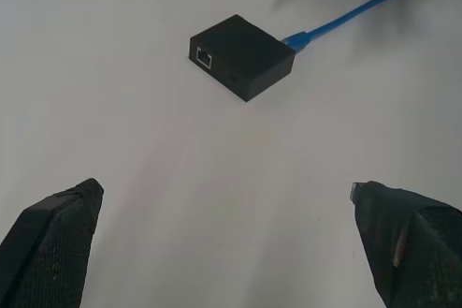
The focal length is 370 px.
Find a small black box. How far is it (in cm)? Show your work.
Pixel: (234, 51)
Endpoints: (208, 29), (276, 81)
Size in pixels = sqrt((276 - 208)**2 + (81 - 29)**2) = 86 px
True size ~ 5.6 cm
Distance = focal length * true size / size in pixels = 370 * 5.6 / 86 = 24.1 cm
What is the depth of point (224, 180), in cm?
19.5
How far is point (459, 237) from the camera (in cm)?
6.6
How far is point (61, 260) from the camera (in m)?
0.074
